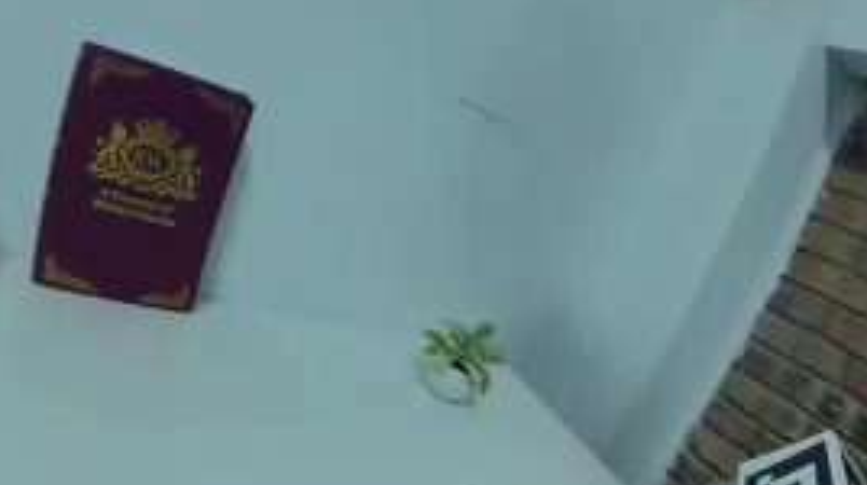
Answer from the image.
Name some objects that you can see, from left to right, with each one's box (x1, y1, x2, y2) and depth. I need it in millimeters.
1. maroon book: [32, 42, 252, 310]; 379 mm
2. small green potted plant: [417, 320, 508, 404]; 503 mm

